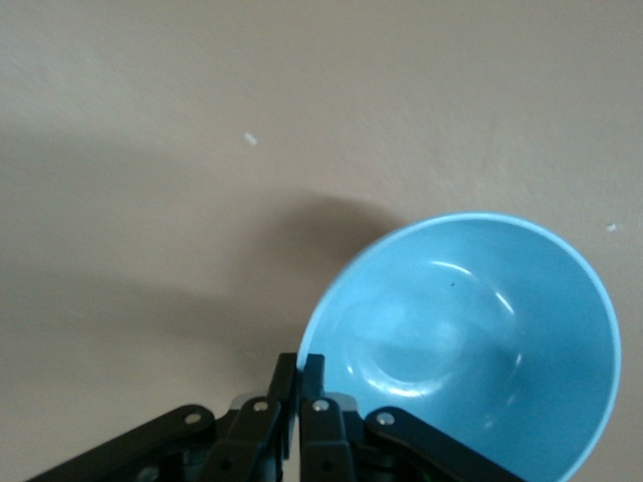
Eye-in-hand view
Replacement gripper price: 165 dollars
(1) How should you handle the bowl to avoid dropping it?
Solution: I should grip its rim firmly but gently and keep it steady while moving slowly.
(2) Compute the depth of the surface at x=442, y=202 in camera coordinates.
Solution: 23.0 cm
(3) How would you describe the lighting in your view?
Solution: Dim, with soft shadows
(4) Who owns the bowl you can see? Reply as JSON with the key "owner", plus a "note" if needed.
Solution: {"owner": null, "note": "I can't tell who owns the bowl from the photo."}
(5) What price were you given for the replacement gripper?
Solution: The replacement gripper is priced at 165 dollars.
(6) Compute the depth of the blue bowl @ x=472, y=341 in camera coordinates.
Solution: 19.9 cm
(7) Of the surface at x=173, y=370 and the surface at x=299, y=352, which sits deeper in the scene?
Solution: The surface at x=173, y=370
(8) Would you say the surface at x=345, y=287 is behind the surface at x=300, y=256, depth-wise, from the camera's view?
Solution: No
